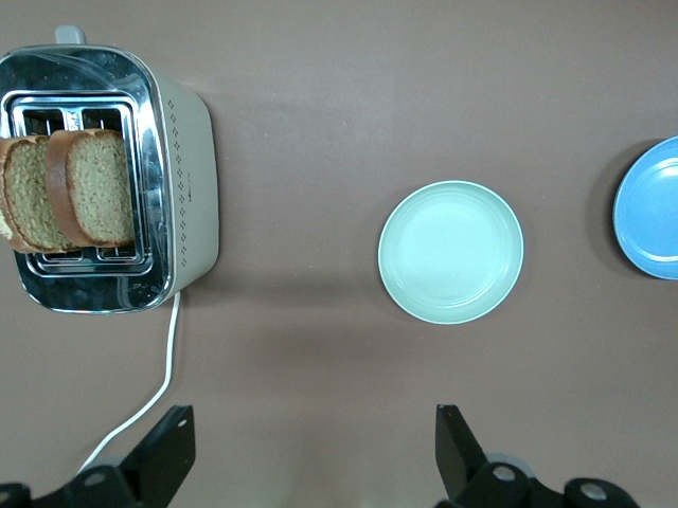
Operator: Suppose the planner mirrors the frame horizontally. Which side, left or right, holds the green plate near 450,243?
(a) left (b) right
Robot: (a)
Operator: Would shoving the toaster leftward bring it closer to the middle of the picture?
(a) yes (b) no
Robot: (b)
